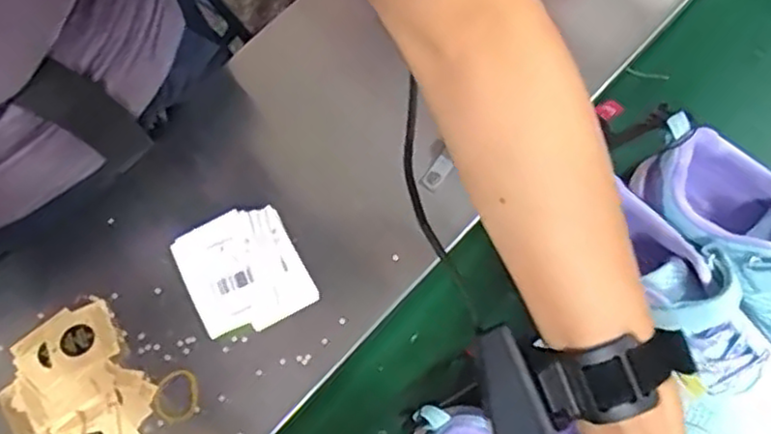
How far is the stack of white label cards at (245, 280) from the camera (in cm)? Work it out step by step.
Edge pixels: (214, 218), (270, 327)
True span ≈ 8.7 cm
Apparent span = sqrt((270 - 214)^2 + (327 - 218)^2) = 123 px
Focal length ≈ 700 px
Depth = focal length * true span / apparent span = 700 * 8.7 / 123 = 49.5 cm
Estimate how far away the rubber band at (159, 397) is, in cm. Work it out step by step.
Edge pixels: (175, 369), (175, 423)
True span ≈ 3.7 cm
Apparent span = 423 - 369 = 54 px
Depth = focal length * true span / apparent span = 700 * 3.7 / 54 = 48.0 cm
